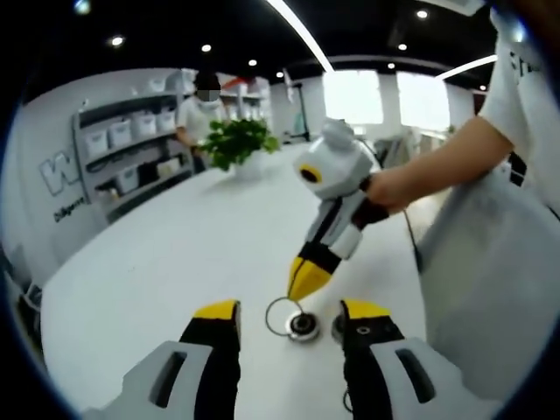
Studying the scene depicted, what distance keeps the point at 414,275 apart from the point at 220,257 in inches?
14.07

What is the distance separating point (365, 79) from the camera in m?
3.609

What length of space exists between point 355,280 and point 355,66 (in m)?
5.488

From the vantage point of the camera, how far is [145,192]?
2012 mm

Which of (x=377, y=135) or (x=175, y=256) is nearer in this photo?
(x=175, y=256)

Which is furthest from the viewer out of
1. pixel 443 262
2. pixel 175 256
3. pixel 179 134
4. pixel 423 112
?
pixel 423 112

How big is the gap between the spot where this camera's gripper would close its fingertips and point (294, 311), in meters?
0.134

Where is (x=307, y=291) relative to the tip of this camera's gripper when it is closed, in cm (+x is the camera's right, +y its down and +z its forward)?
(1.8, 1.9, 6.1)

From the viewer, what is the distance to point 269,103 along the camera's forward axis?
13.476 ft

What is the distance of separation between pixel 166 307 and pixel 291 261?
24.0 centimetres

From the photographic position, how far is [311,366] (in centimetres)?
15.5

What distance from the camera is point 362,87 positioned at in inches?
147.48

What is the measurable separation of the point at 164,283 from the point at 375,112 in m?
5.289

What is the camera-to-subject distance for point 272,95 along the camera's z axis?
446.2cm

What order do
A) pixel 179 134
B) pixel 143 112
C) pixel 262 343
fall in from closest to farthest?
pixel 262 343, pixel 179 134, pixel 143 112

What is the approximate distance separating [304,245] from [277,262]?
0.391 ft

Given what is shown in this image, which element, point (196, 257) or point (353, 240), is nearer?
point (353, 240)

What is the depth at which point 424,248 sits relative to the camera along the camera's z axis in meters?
0.264

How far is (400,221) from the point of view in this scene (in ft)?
1.224

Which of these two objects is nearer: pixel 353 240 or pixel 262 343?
pixel 353 240

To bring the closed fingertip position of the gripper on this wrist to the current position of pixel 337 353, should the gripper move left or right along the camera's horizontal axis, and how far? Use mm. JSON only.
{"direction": "right", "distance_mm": 55}

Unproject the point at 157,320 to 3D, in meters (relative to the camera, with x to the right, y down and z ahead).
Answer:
(-0.211, 0.173, 0.214)

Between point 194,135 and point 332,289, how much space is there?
1.559 meters

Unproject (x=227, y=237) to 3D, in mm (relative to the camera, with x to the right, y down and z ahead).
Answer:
(-138, 52, 420)

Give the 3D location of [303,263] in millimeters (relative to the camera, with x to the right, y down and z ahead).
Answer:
(19, 53, 200)

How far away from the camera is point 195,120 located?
1.266 meters

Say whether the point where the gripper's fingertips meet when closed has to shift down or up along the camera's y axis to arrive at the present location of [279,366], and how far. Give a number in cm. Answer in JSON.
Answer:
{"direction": "down", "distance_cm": 11.2}
